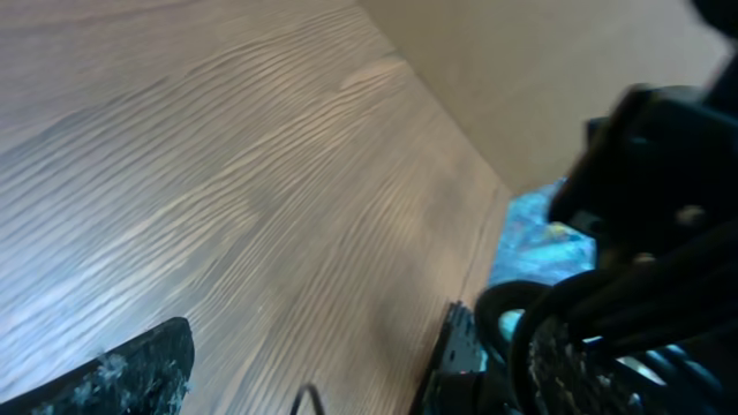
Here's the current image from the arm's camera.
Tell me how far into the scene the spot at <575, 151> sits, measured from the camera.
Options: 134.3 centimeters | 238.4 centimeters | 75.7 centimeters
75.7 centimeters
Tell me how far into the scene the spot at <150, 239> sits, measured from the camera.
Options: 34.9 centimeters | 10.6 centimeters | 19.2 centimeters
34.9 centimeters
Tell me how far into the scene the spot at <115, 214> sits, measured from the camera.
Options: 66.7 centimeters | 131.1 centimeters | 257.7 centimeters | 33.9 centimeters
33.9 centimeters
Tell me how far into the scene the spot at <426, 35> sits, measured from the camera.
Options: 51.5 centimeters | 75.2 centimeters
75.2 centimeters
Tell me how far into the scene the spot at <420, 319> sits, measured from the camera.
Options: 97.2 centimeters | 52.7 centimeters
52.7 centimeters
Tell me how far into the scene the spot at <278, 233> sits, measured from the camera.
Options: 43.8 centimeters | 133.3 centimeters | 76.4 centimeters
43.8 centimeters
